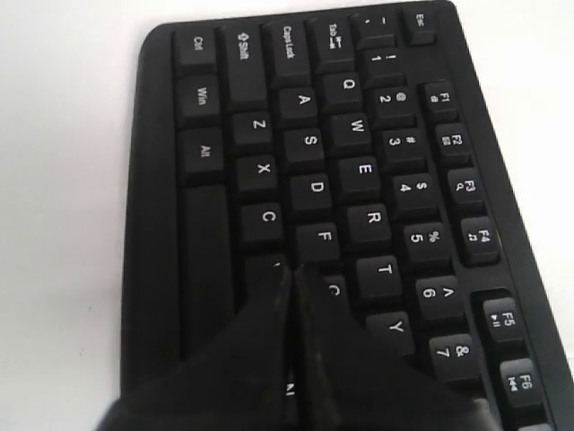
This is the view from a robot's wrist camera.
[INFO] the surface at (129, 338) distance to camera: 150 millimetres
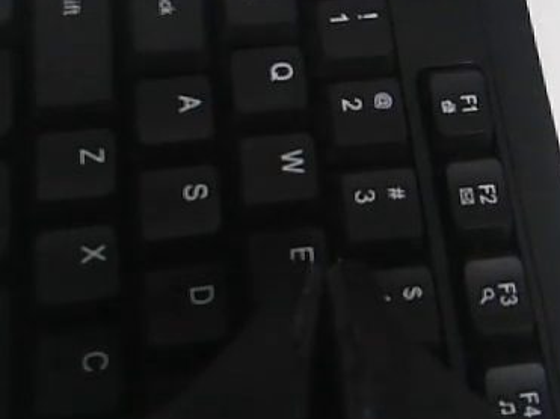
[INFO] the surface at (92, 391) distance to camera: 133 millimetres
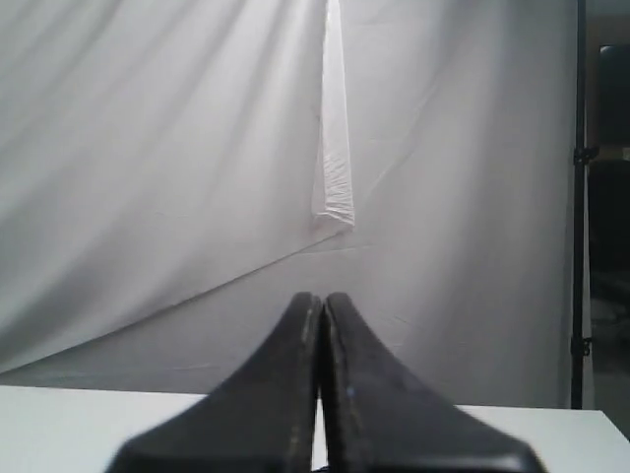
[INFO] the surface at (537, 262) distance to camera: 1092 millimetres
